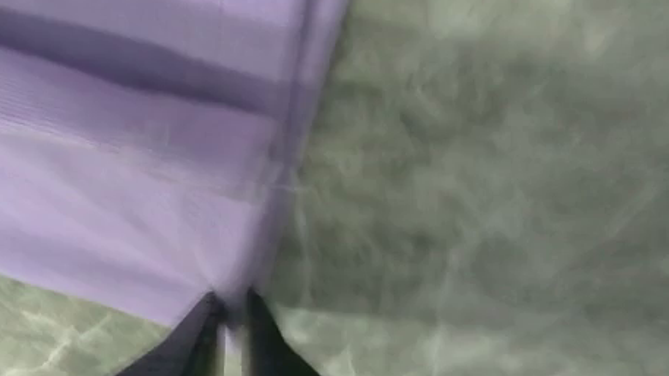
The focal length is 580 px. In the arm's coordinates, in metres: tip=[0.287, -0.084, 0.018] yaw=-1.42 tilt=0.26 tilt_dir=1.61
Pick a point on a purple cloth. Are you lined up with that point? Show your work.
Purple cloth: at (54, 87)
Spot straight below the gripper: (237, 291)
Offset right in the picture ≈ -0.035 m
Offset up in the picture ≈ 0.059 m
Picture right, in the arm's axes = (cos(yaw), sin(yaw)) = (cos(-1.42), sin(-1.42)) = (0.150, -0.989)
Picture up, in the arm's axes = (-sin(yaw), cos(yaw)) = (0.989, 0.150)
Move = offset right × picture right + offset up × picture up = -0.035 × (0.150, -0.989) + 0.059 × (0.989, 0.150) = (0.053, 0.043) m
New position = tip + move = (0.287, -0.084) + (0.053, 0.043) = (0.340, -0.041) m
Distance to move = √(0.053² + 0.043²) = 0.068 m
Lined up (within 0.02 m)? 0.068 ≥ 0.02, so no
